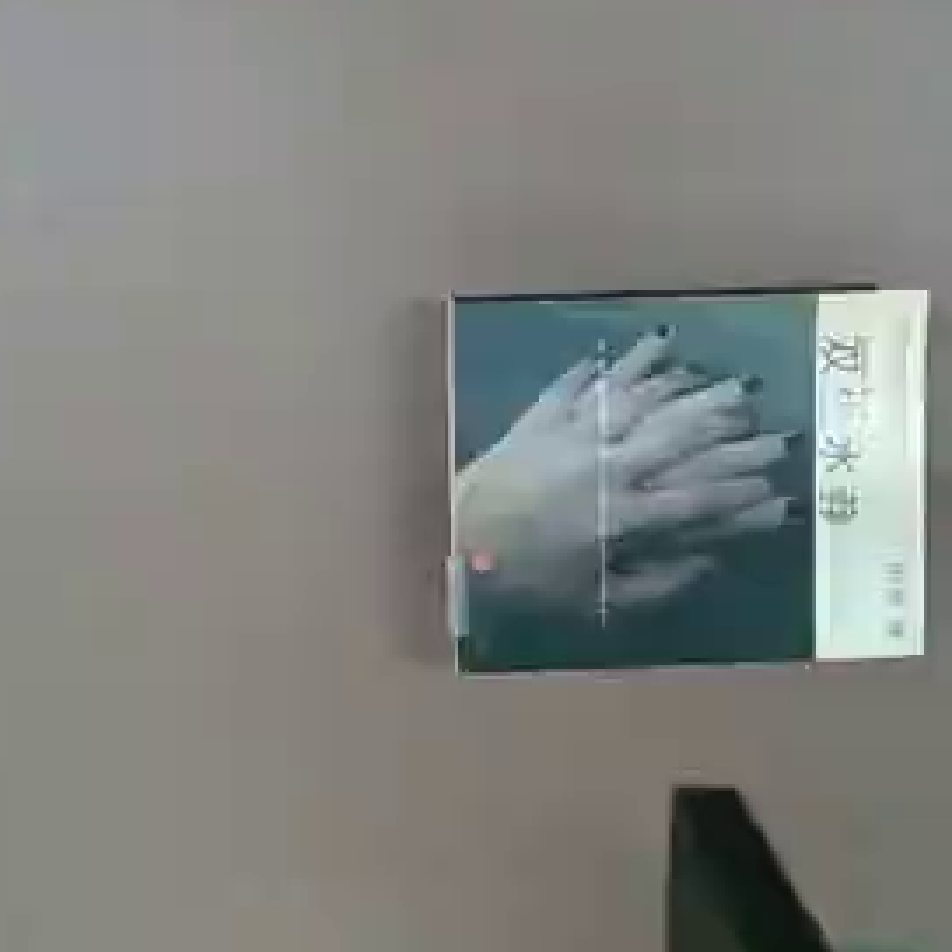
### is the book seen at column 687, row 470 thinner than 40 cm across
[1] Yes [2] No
1

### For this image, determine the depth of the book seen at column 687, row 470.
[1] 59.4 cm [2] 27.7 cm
1

